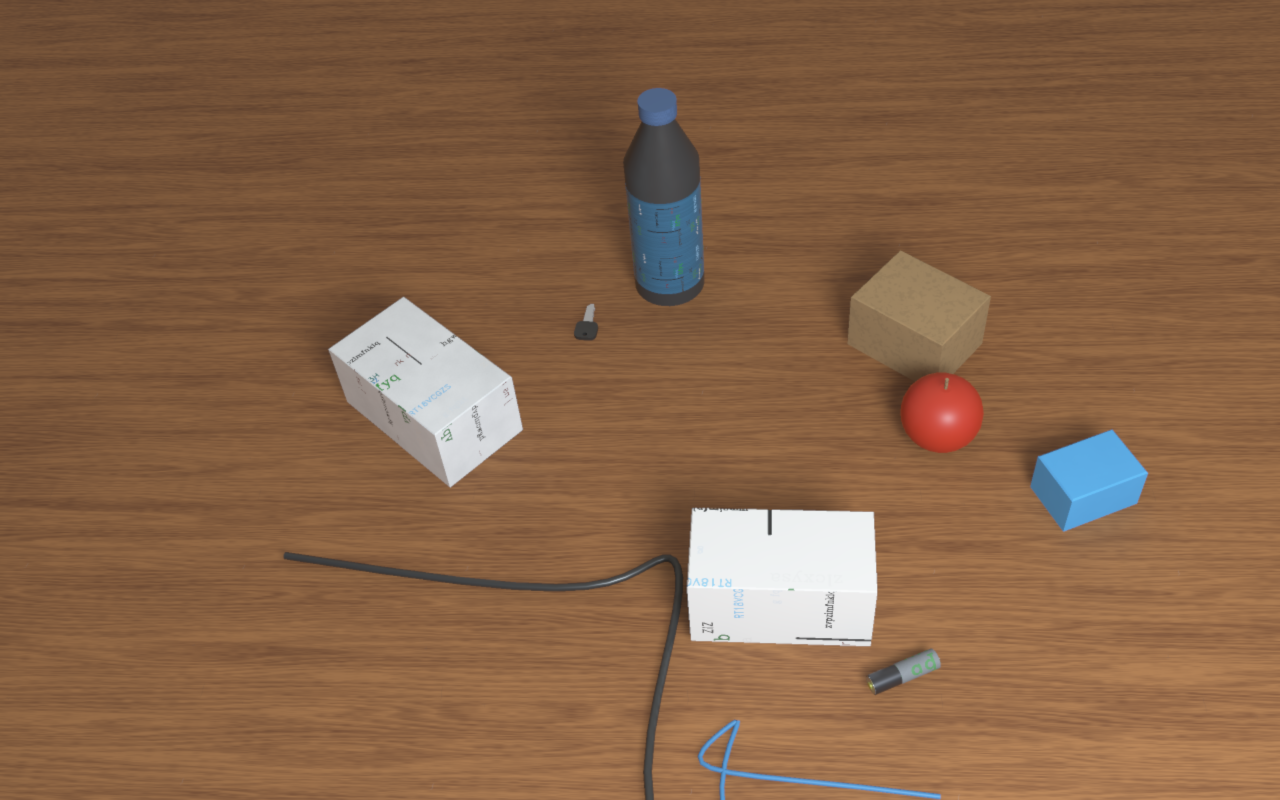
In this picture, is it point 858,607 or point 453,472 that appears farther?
point 453,472

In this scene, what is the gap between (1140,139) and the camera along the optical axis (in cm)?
126.0

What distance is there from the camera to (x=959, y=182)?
123.8 centimetres

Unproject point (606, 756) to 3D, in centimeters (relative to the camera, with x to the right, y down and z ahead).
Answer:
(-2.2, 23.8, 89.3)

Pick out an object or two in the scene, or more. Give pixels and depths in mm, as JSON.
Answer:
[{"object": "key", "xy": [587, 326], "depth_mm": 1146}, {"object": "box", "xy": [427, 390], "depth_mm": 1027}]

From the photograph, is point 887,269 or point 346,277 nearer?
point 887,269

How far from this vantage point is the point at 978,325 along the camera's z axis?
107.7 centimetres

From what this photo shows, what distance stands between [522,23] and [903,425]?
0.687 metres

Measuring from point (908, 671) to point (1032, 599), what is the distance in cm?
11.4

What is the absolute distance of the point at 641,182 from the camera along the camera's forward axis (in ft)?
3.479

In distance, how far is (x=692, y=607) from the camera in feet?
2.988

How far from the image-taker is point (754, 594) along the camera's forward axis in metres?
0.892

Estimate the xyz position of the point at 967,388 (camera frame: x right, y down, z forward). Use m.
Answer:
(0.247, -0.009, 1.009)

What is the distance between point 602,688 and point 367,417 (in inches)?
12.61

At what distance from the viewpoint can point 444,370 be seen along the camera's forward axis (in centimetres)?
103.9

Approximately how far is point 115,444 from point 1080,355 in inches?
31.24

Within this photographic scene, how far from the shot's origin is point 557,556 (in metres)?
0.999

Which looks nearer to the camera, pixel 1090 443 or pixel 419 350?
pixel 1090 443
